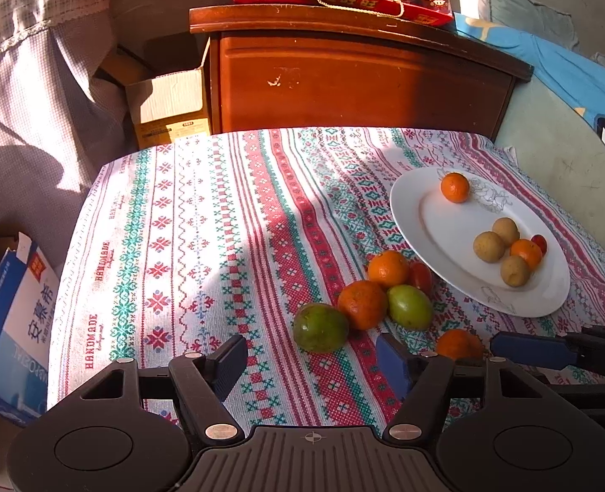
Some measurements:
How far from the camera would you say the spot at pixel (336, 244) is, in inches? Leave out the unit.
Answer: 9.7
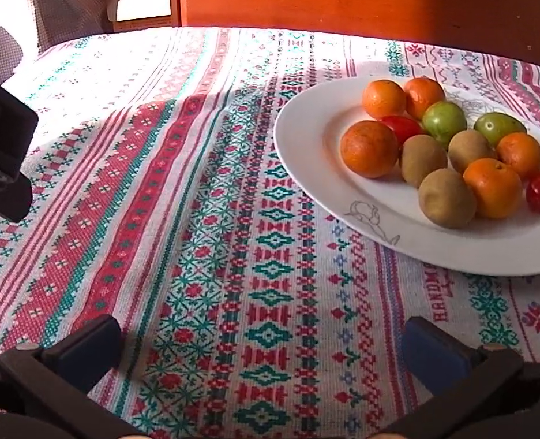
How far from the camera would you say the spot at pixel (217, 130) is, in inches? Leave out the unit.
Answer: 10.5
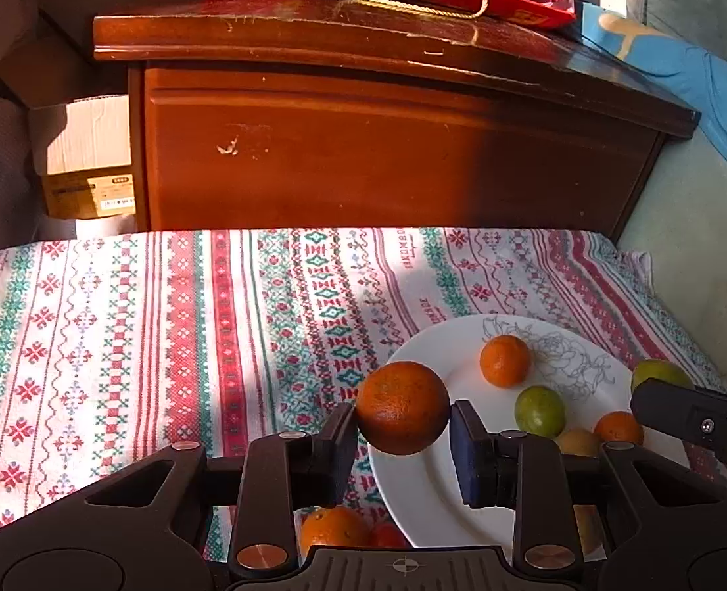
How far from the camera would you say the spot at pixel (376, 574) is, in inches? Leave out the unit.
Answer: 2.2
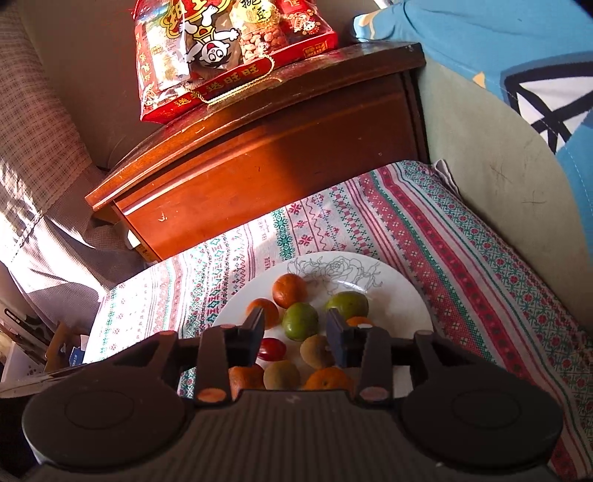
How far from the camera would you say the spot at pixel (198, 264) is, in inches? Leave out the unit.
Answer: 14.7
